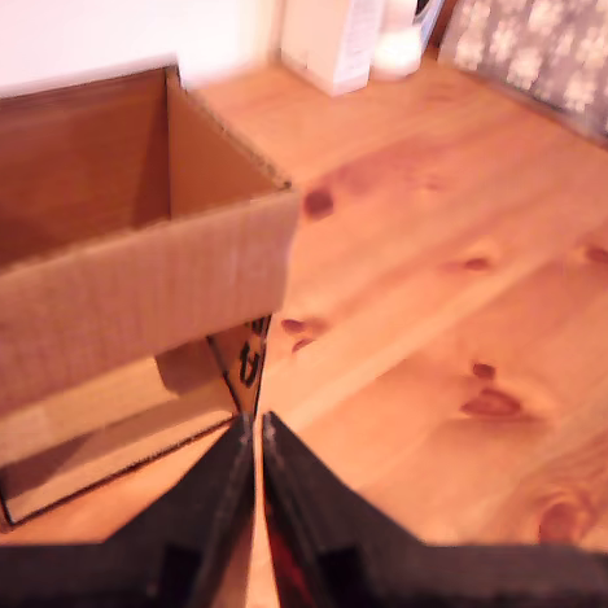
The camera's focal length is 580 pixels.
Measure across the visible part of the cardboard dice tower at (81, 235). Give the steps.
Real size ≈ 19.8 cm
Opposite edges: (50, 90), (130, 466)
Apparent size = √((130 - 50)² + (466 - 90)²) = 384 px
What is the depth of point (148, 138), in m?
0.30
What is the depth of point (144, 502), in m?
0.32
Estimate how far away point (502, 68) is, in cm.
66.3
